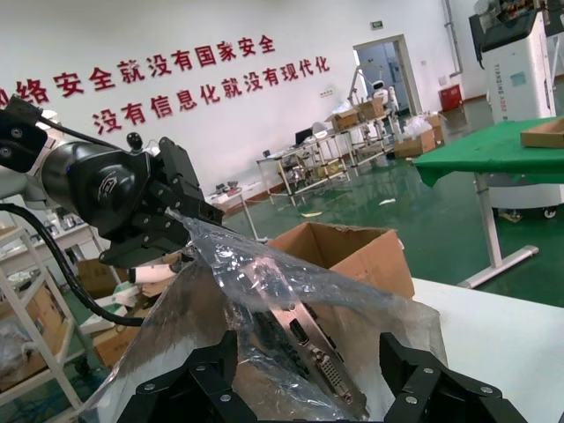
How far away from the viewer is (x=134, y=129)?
464.3 centimetres

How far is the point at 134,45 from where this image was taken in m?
4.524

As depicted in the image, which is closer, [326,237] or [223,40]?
[326,237]

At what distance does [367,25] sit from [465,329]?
6650mm

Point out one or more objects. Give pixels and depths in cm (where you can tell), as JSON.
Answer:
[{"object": "dark graphics card", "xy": [322, 357], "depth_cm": 18.0}, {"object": "bag", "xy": [265, 292]}]

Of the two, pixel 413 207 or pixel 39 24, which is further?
pixel 39 24

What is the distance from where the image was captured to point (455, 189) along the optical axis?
3.260 meters

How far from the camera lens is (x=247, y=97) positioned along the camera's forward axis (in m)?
5.295

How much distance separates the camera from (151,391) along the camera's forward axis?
0.109 meters

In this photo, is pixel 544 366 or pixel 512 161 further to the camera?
pixel 512 161

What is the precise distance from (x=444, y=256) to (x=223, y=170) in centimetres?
370.6

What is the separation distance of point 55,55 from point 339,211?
3874mm

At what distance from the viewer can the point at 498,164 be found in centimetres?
120.2

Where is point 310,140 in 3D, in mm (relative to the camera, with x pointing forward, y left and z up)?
(4695, -362, 992)

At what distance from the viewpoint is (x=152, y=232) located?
0.286 metres

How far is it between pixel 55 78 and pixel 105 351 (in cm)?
377.1

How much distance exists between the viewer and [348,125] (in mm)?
4916

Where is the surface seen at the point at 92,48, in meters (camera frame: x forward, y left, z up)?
(4.299, 2.404, 2.074)
